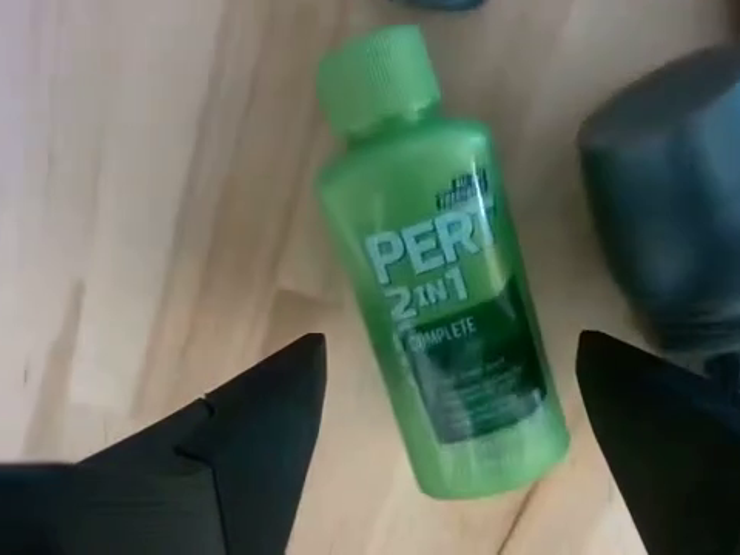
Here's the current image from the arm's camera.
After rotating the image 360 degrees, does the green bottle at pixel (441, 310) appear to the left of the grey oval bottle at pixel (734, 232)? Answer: yes
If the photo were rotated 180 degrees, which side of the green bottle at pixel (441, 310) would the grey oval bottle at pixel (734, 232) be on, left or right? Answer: left
